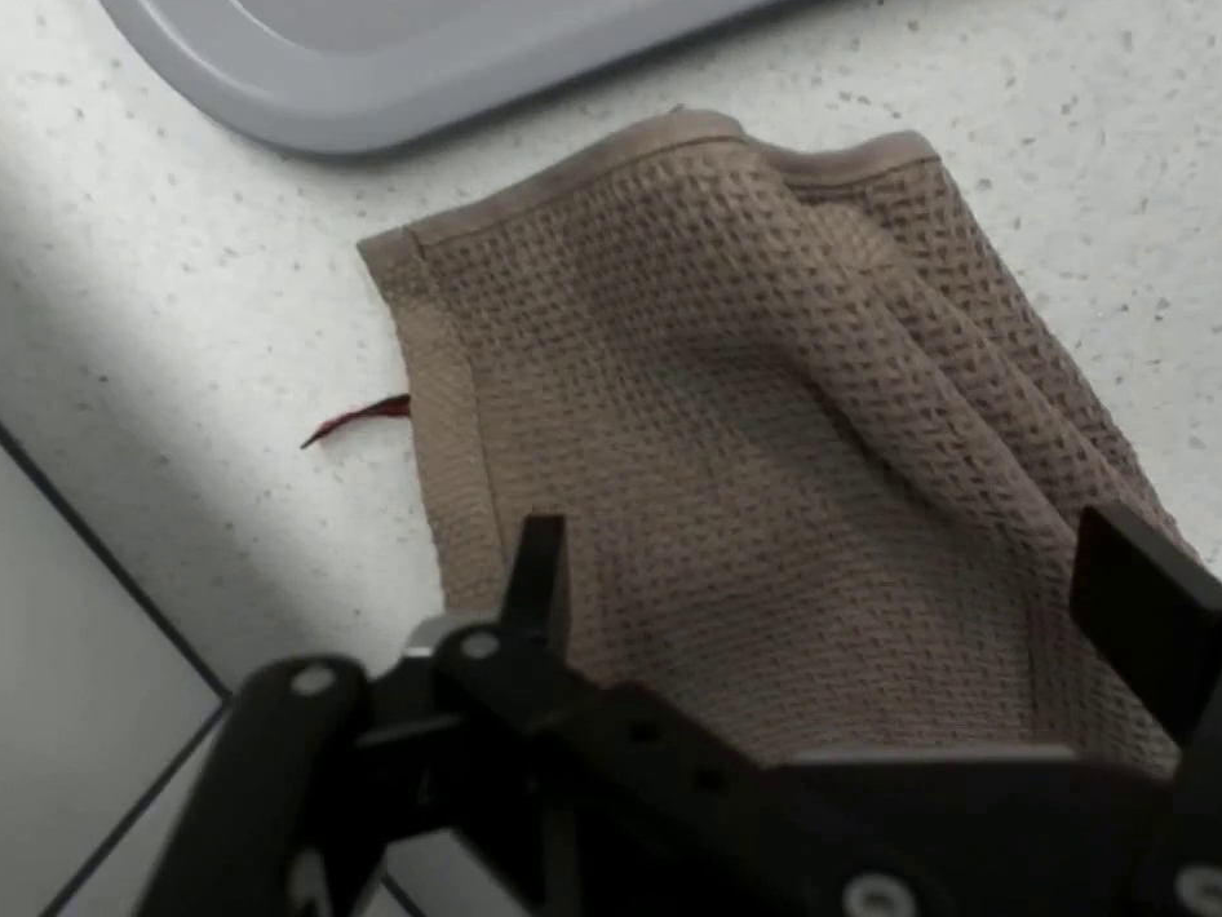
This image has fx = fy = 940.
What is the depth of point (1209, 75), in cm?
19.1
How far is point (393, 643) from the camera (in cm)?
31.1
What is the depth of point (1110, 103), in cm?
19.7
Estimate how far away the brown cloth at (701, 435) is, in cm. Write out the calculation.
Actual size ~ 16.8 cm
Endpoints: (415, 432), (1125, 441)
Size in pixels = sqrt((1125 - 415)**2 + (441 - 432)**2) = 710 px
Distance from the camera = focal length * actual size / size in pixels = 940 * 16.8 / 710 = 22.2 cm
